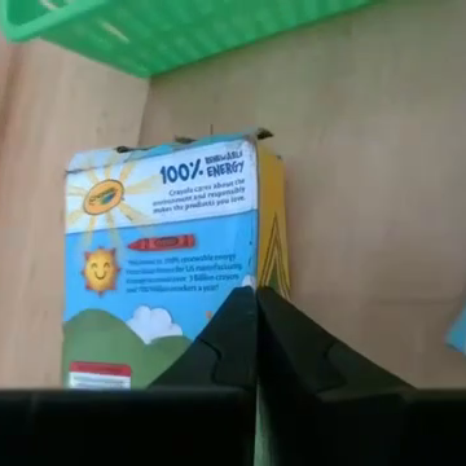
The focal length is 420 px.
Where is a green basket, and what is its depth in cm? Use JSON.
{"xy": [149, 36], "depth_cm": 13.7}
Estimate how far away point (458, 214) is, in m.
0.123
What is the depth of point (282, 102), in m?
0.147
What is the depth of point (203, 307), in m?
0.114
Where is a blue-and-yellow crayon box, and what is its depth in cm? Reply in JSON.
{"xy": [175, 221], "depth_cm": 11.9}
